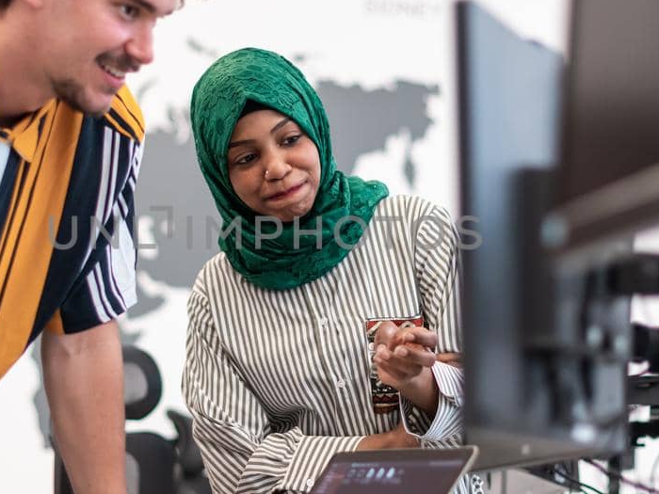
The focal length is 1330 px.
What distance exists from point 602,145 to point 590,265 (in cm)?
22

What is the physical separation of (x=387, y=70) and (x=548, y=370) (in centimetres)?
378

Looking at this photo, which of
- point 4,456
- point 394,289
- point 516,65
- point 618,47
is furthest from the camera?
point 4,456

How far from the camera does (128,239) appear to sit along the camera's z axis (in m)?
2.13

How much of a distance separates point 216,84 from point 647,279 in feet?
4.26

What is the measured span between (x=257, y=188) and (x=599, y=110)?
1266mm

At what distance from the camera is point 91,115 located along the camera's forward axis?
1.93m

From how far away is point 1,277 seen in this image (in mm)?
1829

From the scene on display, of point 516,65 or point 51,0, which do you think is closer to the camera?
point 516,65

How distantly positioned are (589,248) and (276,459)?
1091 mm

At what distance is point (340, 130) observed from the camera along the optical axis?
4991mm

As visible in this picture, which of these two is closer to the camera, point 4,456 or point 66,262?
point 66,262

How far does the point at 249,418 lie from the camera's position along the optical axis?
88.2 inches

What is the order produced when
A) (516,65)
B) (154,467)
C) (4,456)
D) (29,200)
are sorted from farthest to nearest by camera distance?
(4,456) > (154,467) > (29,200) > (516,65)

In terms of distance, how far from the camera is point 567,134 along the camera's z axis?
1133 mm

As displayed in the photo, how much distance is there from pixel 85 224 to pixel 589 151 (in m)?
1.02

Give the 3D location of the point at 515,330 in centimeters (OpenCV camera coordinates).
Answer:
(18, 8, 129)

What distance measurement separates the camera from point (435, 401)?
6.72ft

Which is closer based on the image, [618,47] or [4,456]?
[618,47]

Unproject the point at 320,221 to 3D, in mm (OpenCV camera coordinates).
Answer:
(-16, -43, 2262)

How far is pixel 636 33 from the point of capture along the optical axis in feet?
3.53

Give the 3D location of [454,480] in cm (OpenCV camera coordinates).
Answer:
(14, 26, 151)

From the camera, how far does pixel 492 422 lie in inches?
50.5
